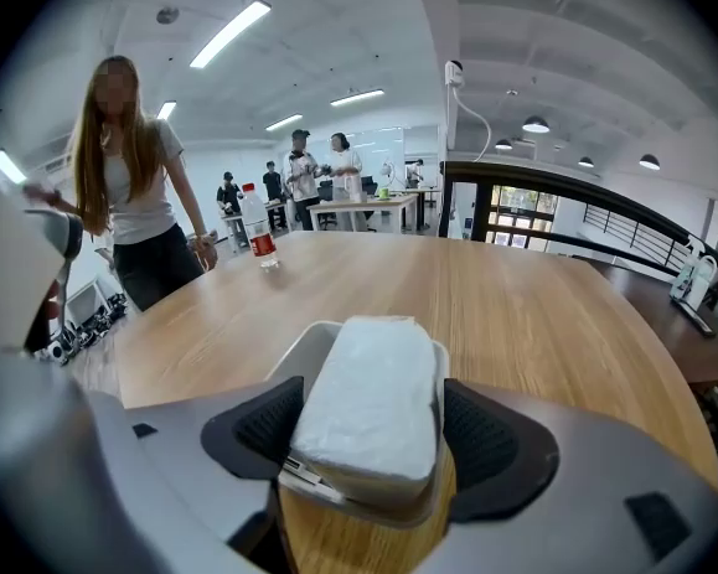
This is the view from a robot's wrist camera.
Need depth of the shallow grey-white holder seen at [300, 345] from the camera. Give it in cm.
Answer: About 15.9 centimeters.
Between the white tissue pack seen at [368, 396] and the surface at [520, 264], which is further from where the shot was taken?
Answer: That's the surface at [520, 264].
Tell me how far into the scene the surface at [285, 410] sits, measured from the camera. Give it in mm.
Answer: Approximately 65 millimeters.
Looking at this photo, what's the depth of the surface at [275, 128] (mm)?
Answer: Depth: 4381 millimeters.
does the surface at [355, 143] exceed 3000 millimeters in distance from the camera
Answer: Yes
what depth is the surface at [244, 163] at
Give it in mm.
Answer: 4235 millimeters, roughly.
